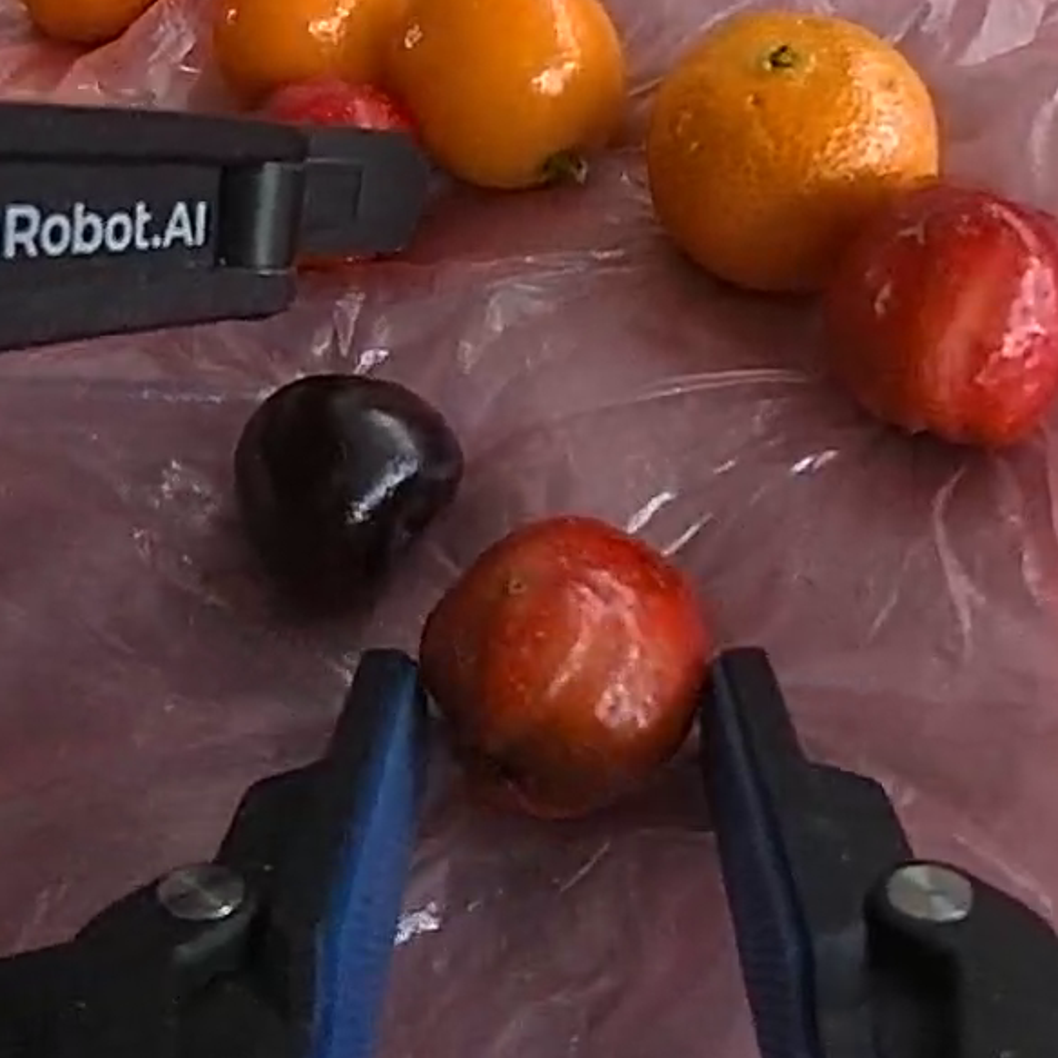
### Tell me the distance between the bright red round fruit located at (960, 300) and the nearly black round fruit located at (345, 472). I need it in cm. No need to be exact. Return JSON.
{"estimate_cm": 8}

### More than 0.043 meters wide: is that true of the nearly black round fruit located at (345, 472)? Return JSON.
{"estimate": false}

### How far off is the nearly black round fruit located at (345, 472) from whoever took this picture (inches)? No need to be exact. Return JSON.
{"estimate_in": 5}

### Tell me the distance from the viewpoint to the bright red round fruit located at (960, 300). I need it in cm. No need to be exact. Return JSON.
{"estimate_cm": 13}

